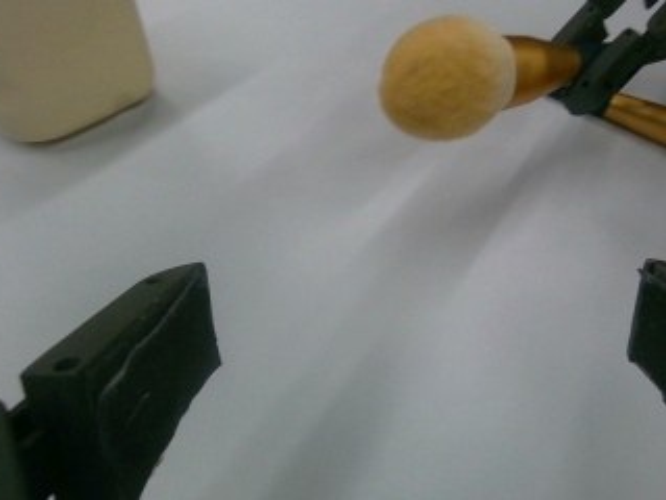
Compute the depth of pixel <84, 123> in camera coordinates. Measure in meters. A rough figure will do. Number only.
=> 0.24
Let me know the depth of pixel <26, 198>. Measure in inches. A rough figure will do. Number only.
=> 9
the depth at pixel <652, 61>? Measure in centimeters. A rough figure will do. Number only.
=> 19
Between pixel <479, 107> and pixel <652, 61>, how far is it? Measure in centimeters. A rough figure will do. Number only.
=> 10
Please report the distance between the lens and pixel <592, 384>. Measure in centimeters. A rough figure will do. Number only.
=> 18
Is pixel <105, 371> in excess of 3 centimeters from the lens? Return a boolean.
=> True
